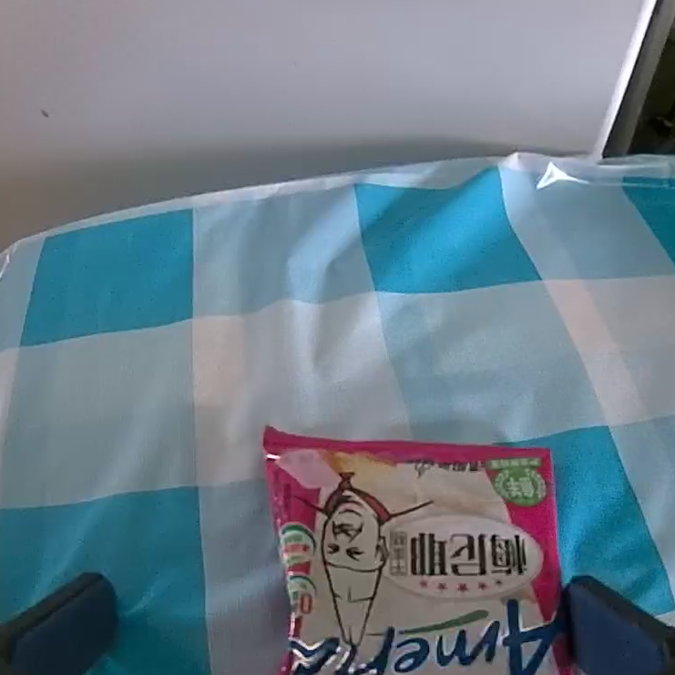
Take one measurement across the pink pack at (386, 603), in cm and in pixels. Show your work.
True span ≈ 5.9 cm
Endpoints: (291, 598), (560, 613)
Span in pixels = √((560 − 291)² + (613 − 598)²) = 269 px
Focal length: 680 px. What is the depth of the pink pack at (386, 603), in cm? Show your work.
Distance from the camera = focal length × true span ÷ span in pixels = 680 × 5.9 ÷ 269 = 14.9 cm
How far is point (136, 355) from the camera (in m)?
0.19
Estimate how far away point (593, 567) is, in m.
0.15
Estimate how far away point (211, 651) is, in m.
0.14
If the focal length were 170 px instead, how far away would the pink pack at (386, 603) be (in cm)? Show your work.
Distance from the camera = focal length × true span ÷ span in pixels = 170 × 5.9 ÷ 269 = 3.7 cm
